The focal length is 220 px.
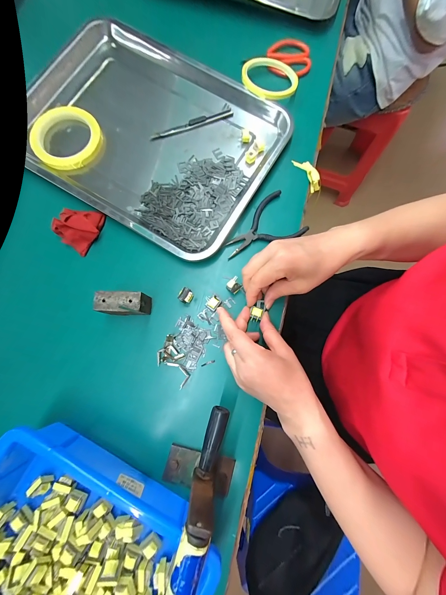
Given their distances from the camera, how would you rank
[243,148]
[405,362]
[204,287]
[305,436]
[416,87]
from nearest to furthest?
[405,362], [305,436], [204,287], [243,148], [416,87]

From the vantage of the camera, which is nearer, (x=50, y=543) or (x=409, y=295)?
(x=409, y=295)

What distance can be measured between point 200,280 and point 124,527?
29.1 cm

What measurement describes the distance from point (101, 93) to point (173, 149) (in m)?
0.169

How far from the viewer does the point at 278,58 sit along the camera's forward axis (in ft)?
1.224

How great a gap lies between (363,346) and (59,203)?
477mm

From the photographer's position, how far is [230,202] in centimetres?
33.0

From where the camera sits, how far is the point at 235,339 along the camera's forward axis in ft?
0.810

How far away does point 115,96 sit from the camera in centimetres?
37.1

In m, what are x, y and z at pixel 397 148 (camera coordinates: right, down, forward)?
(1.118, -0.954, 1.409)

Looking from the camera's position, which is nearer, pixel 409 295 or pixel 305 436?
pixel 409 295

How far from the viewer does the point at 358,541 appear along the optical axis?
0.754ft

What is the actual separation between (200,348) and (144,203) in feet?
0.761

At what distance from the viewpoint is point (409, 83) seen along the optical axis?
0.632 m

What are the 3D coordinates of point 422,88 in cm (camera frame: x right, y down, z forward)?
(60.6, -63.3, 66.8)

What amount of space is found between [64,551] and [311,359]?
395 mm

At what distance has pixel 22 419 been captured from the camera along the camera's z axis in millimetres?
295

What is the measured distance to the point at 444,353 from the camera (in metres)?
0.169

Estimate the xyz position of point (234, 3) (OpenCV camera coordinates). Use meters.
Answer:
(0.021, -0.519, 0.389)

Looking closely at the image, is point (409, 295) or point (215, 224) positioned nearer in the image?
point (409, 295)

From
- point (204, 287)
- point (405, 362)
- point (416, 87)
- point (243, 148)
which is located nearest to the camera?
point (405, 362)

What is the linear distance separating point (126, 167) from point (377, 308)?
0.398m

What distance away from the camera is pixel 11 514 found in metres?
0.246
